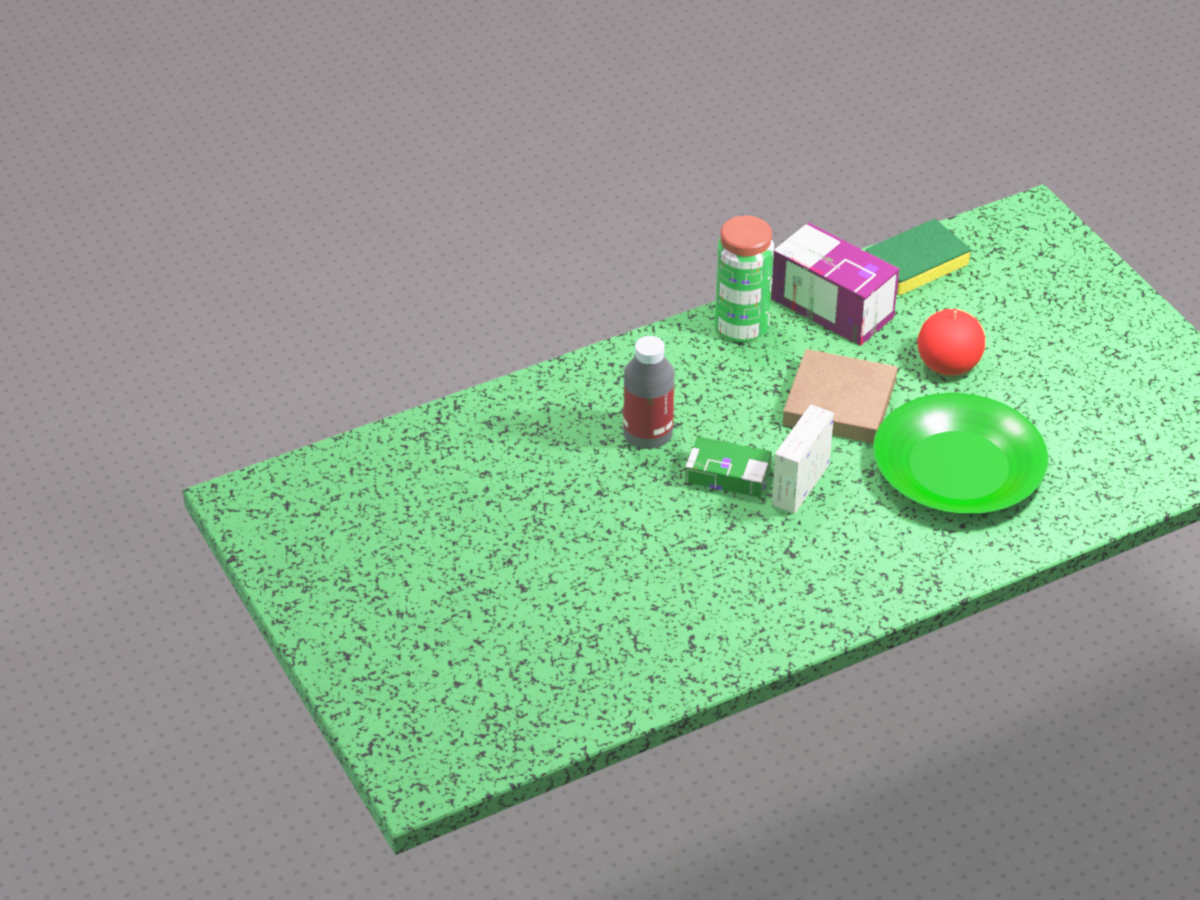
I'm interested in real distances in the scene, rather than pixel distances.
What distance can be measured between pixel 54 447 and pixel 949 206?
1.50 metres

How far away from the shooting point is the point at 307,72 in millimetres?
4724

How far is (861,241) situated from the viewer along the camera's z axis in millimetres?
4397

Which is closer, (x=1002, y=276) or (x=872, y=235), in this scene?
(x=1002, y=276)

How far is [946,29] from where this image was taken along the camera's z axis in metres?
4.82

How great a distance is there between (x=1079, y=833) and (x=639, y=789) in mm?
574

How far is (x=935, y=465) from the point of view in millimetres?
2937

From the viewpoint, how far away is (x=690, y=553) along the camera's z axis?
2847 millimetres

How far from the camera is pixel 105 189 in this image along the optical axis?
4487 millimetres

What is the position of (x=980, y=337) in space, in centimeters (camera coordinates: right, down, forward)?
(42.1, -12.4, 301.2)

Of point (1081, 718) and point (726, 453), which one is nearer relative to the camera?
point (726, 453)

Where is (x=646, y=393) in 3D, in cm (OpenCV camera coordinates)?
(5.0, -6.0, 290.3)

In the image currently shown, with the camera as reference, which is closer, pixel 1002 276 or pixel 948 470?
pixel 948 470

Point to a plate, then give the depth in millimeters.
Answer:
(961, 452), 2952 millimeters

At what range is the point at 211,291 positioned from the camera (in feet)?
14.11

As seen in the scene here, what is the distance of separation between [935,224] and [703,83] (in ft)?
5.13

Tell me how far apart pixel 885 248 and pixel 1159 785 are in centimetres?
89.2

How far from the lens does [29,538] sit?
3908 millimetres
